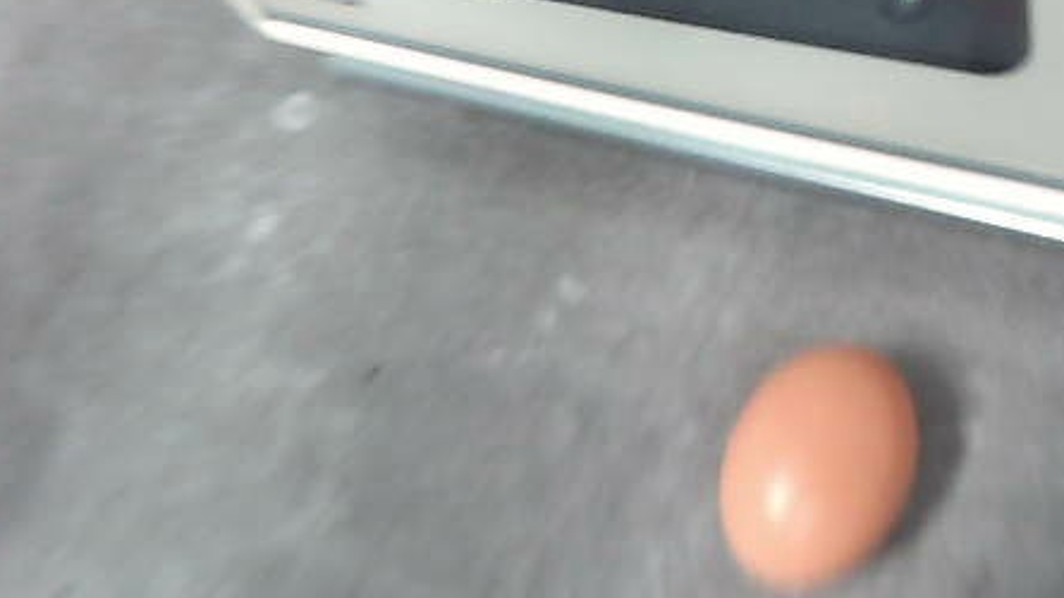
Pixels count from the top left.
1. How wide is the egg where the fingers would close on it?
roughly 1.8 in
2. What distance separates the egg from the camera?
Somewhere near 9.5 in.
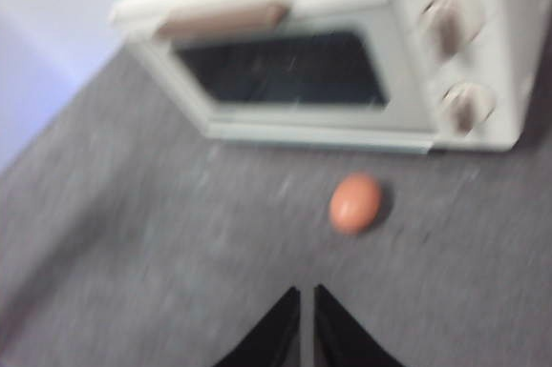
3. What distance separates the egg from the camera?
Somewhere near 14.8 in.
